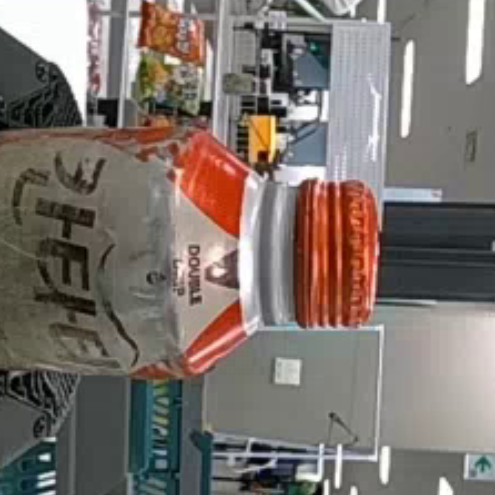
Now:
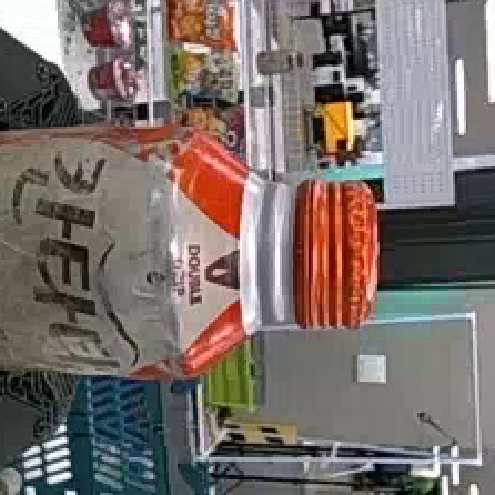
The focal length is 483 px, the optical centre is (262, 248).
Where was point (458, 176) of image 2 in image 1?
[386, 205]
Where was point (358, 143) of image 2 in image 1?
[277, 156]
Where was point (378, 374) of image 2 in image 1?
[293, 376]
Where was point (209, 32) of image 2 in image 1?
[179, 45]
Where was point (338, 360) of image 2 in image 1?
[259, 363]
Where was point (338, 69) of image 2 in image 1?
[265, 83]
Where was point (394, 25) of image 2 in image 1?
[345, 68]
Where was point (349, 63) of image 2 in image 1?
[276, 77]
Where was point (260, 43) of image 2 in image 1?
[227, 63]
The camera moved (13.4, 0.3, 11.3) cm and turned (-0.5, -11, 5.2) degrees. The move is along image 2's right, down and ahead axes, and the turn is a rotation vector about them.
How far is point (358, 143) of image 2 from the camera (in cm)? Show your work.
Match in image 1: (277, 156)
Lens distortion: small
With the camera's turn undone = (277, 156) rotated by (0.5, 11, -5.2) degrees = (363, 144)
Disparity in x = 363 - 358 = 5 px, too small to triangulate
Depth: about 867.2 cm
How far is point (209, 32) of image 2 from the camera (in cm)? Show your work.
Match in image 1: (179, 45)
Lens distortion: small
With the camera's turn undone = (179, 45) rotated by (0.5, 11, -5.2) degrees = (254, 48)
Disparity in x = 254 - 209 = 45 px
Pixels from centre = 254 - 262 = -8 px
Depth = (focal length * move right - pixels from centre * move ahead) / disparity = (483 * 13.4 - (-8) * 11.3) / 45 = (6472.2 - (-90.4)) / 45 = 6562.6 / 45 = 145.8 cm
